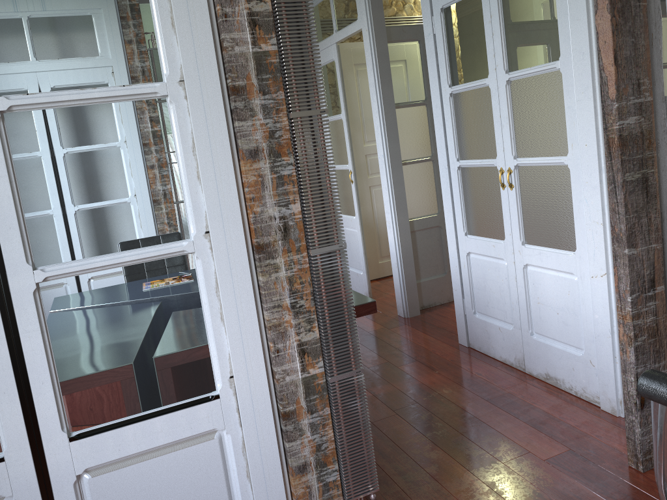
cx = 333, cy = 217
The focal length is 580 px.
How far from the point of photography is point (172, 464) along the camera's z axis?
1.63 metres

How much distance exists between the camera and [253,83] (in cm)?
161

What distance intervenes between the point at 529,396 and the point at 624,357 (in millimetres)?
842

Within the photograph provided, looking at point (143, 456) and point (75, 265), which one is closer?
point (75, 265)

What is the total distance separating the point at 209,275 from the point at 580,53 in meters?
1.83

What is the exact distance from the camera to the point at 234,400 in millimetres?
1671

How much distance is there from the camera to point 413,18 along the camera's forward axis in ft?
18.6

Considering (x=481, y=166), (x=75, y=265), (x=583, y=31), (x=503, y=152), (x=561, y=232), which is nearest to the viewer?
(x=75, y=265)

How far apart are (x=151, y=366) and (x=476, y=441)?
5.27 ft

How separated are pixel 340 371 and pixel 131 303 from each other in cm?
64

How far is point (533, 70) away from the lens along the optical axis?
272 cm

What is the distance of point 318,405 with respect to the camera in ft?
5.74

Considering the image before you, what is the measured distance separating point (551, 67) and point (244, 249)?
175 cm

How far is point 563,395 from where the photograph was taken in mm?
2869

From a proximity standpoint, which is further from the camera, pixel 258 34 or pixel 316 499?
pixel 316 499

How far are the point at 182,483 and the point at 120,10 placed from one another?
4.30ft

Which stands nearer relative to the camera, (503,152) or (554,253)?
(554,253)

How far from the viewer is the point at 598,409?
269 cm

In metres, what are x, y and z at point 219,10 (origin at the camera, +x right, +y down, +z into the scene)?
(-0.31, -0.56, 1.56)

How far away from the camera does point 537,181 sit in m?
2.84

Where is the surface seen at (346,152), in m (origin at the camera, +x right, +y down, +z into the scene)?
(0.11, -0.56, 4.90)

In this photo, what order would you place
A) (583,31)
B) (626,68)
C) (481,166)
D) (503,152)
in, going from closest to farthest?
(626,68)
(583,31)
(503,152)
(481,166)

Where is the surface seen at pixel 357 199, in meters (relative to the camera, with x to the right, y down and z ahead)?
(0.21, -0.15, 4.88)
